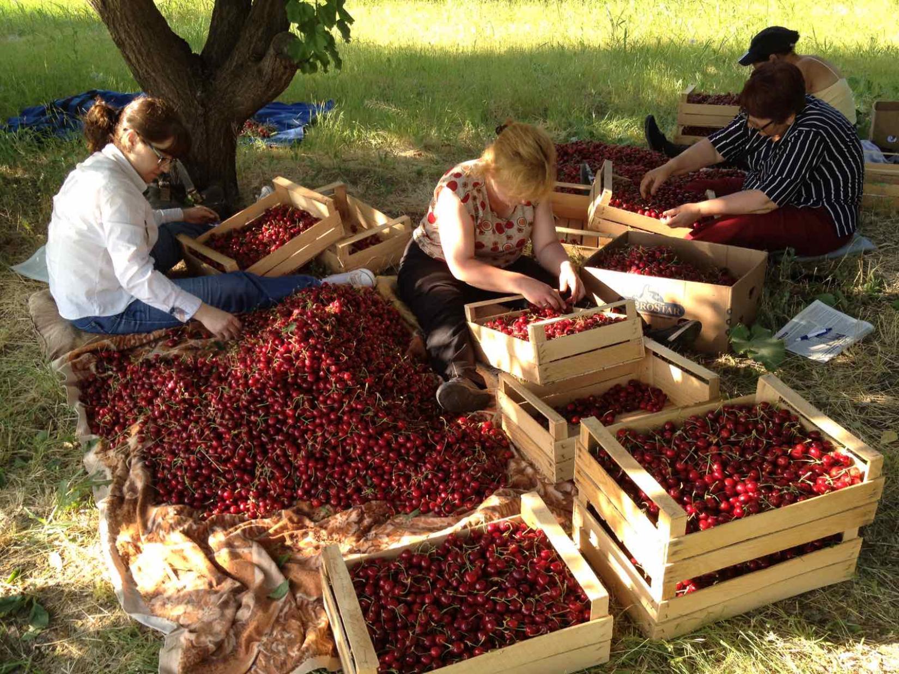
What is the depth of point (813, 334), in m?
4.24
